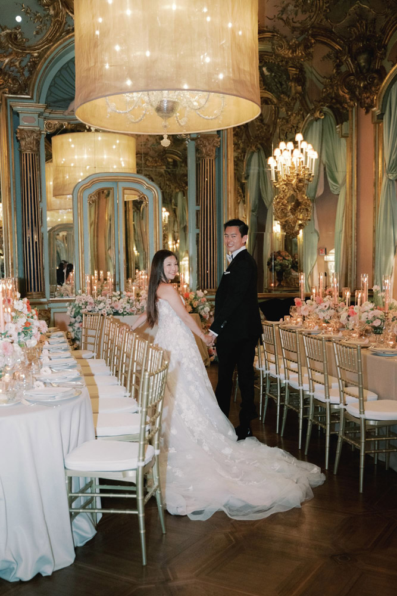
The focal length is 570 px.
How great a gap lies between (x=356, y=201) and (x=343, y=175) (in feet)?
1.95

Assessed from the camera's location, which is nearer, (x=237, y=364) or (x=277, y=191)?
(x=237, y=364)

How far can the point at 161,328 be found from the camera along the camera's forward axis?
16.0ft

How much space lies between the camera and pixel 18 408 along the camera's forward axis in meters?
2.95

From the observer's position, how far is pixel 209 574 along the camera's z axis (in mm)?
2881

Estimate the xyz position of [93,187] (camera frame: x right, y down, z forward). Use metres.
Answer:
(-1.89, -1.98, 10.15)

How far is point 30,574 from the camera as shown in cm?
281

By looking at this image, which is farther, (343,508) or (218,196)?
(218,196)

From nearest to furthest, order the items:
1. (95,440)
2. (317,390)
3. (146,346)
(95,440) < (146,346) < (317,390)

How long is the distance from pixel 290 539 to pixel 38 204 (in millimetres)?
7824

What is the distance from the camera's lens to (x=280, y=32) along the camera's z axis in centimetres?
1048

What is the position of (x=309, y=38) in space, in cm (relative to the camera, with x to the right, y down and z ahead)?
(208, -485, 1059)

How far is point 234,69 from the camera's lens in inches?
144

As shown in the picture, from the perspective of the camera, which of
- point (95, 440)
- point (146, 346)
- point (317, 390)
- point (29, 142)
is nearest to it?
point (95, 440)

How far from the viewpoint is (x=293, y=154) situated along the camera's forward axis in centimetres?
1030

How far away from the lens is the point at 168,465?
4.02 metres

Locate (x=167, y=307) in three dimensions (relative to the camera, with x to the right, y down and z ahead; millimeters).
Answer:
(-262, 83, 4789)

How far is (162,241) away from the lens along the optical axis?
10375 mm

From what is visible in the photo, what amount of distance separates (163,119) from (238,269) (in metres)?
1.42

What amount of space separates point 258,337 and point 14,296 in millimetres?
2249

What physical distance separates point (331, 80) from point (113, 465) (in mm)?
9878

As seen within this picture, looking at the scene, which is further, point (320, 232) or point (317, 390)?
point (320, 232)

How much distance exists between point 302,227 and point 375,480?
7.46 m
